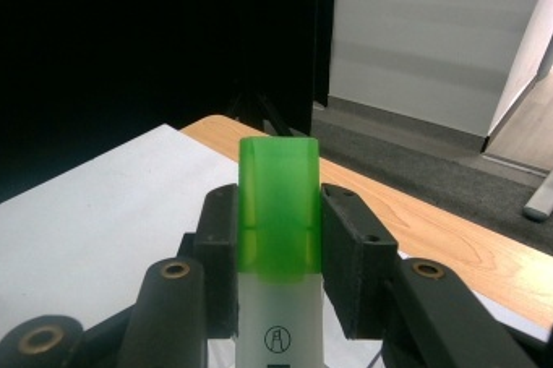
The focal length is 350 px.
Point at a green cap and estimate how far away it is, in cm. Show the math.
Position in the image: (278, 159)
Endpoints: (279, 138), (279, 281)
Apparent span = 281 - 138 = 143 px
Physical span ~ 3.8 cm
Distance from the camera = focal length * physical span / apparent span = 350 * 3.8 / 143 = 9.3 cm
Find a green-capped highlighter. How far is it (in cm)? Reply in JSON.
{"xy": [279, 362], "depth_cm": 8.2}
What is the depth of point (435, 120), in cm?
153.9
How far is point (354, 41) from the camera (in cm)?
164.3
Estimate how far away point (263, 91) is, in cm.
141.0
